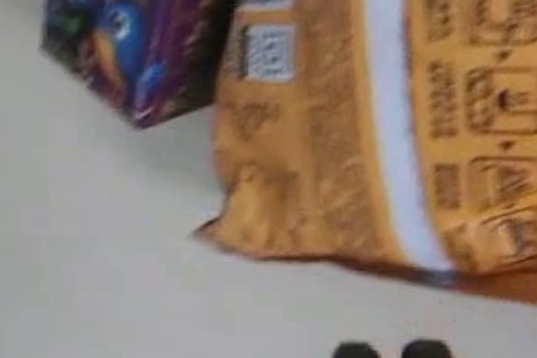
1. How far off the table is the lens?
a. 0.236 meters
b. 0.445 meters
a
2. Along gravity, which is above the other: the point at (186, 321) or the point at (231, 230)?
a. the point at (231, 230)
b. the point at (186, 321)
a
